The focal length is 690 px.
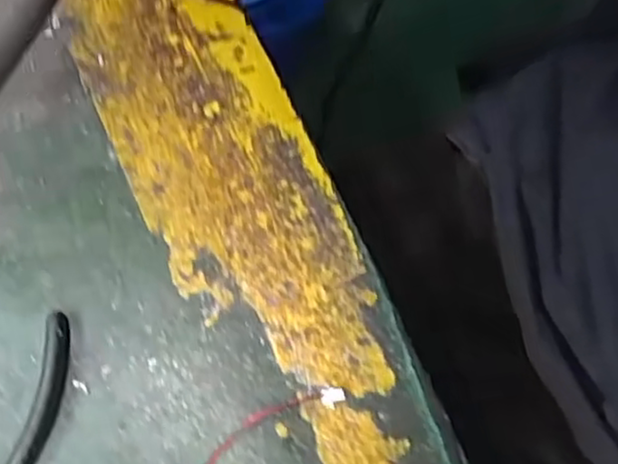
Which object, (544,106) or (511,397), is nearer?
(511,397)

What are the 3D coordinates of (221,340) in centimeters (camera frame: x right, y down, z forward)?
(-4.0, 4.9, 30.8)

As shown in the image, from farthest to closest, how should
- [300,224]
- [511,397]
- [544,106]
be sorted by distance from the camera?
[544,106], [511,397], [300,224]

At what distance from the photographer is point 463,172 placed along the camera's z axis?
0.45 m

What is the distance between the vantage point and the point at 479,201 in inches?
17.27

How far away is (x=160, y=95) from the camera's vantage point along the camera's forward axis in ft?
1.13

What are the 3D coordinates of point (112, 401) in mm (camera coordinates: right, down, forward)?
(-86, 75, 290)

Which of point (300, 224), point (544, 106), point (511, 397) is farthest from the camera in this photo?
point (544, 106)

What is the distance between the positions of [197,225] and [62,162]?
0.248 feet

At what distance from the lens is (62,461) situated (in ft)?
0.92

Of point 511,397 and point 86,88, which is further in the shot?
point 511,397

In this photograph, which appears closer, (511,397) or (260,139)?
(260,139)

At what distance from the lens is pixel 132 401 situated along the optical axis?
291mm

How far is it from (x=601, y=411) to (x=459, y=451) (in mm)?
112

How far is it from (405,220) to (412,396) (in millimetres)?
149

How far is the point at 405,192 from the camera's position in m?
0.44

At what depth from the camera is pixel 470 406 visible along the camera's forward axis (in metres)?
0.40

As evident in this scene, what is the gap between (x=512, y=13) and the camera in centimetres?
71.9

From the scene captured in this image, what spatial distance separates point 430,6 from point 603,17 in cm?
14.6

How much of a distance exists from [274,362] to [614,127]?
23.9 cm

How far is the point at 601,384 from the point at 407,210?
0.14m

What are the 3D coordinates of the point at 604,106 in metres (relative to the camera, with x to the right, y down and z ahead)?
(0.159, -0.068, 0.434)

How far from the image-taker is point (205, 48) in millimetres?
355
